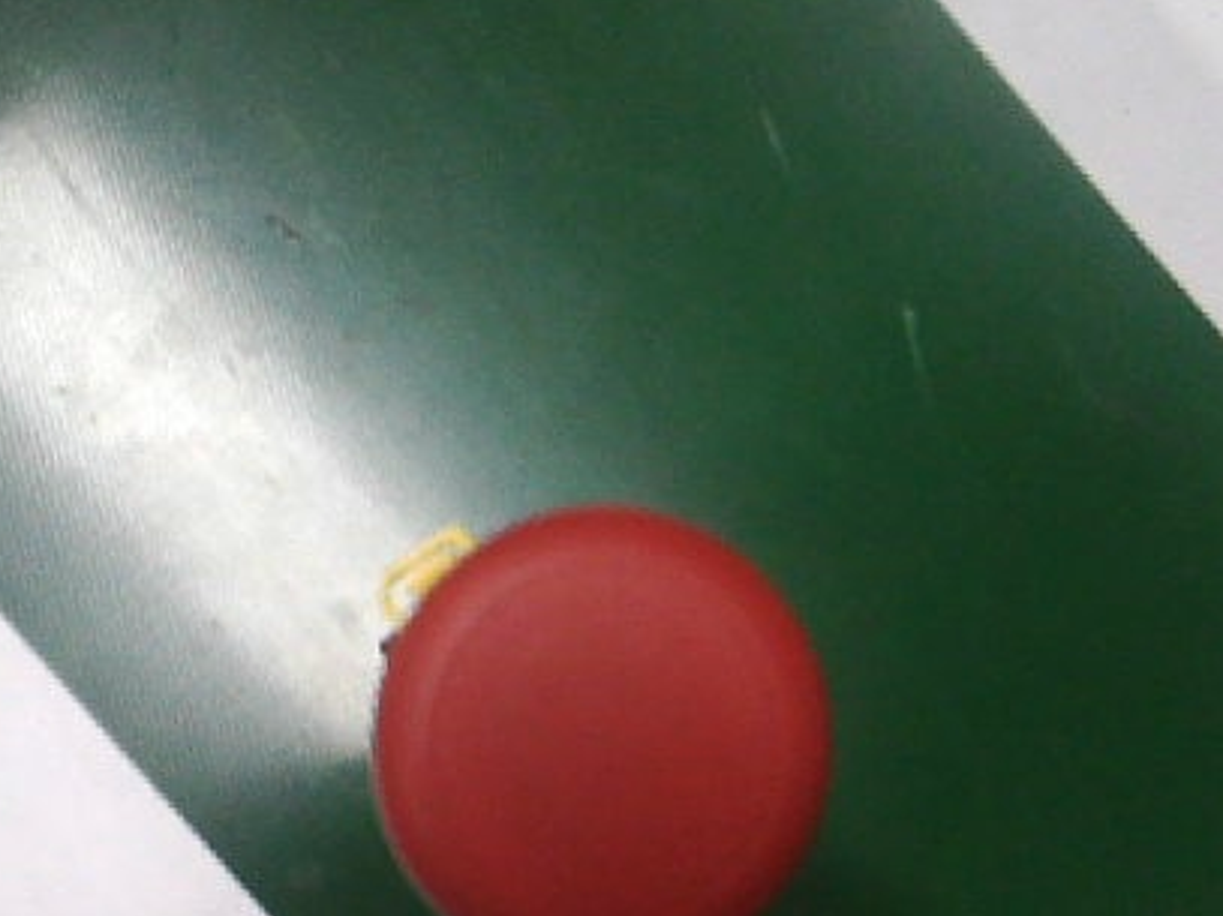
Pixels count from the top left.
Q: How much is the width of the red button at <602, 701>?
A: Width-wise, the red button at <602, 701> comes in at 35 millimetres.
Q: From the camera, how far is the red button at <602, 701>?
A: The distance from the camera to the red button at <602, 701> is 107 millimetres.
